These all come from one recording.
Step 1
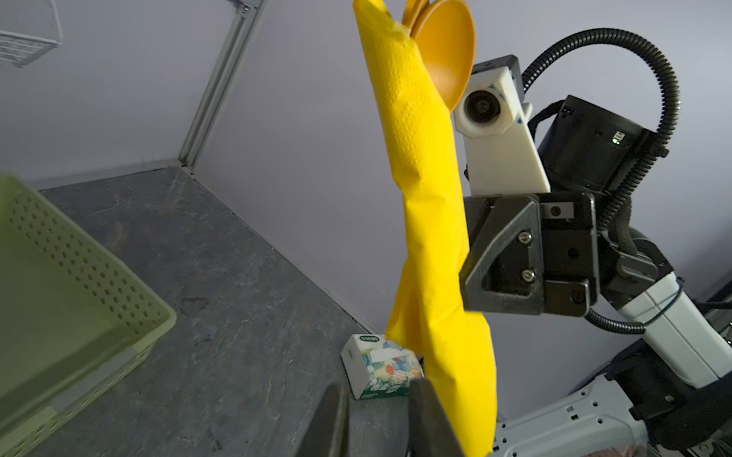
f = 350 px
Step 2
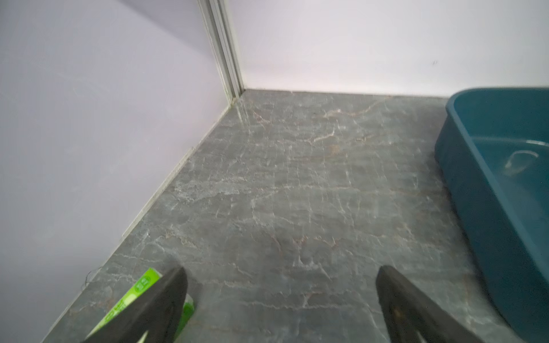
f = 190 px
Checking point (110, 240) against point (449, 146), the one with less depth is point (449, 146).
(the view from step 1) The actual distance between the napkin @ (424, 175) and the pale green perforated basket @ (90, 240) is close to 0.49 m.
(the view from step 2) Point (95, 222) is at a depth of 0.23 m.
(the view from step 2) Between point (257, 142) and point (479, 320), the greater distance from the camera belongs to point (257, 142).
